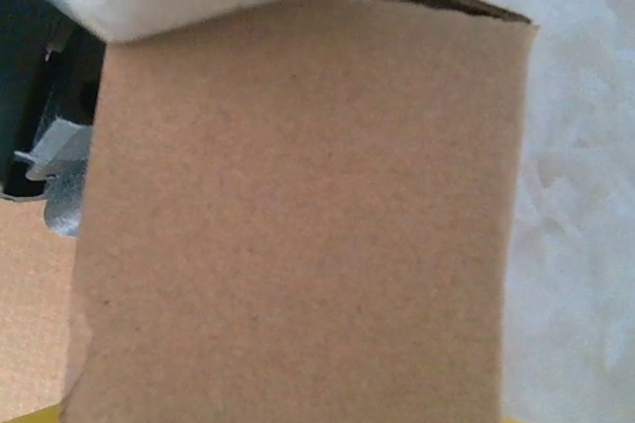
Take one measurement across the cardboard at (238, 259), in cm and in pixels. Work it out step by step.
True size ≈ 3.8 cm
Edge pixels: (78, 248), (501, 279)
Apparent size = √((501 - 78)² + (279 - 248)²) = 424 px
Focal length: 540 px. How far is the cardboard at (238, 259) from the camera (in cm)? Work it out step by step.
Distance = focal length · true size / apparent size = 540 · 3.8 / 424 = 4.8 cm
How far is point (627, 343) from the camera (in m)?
0.197
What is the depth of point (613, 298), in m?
0.200
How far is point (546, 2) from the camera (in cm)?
22.0
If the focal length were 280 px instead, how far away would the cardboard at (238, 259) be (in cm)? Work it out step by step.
Distance = focal length · true size / apparent size = 280 · 3.8 / 424 = 2.5 cm
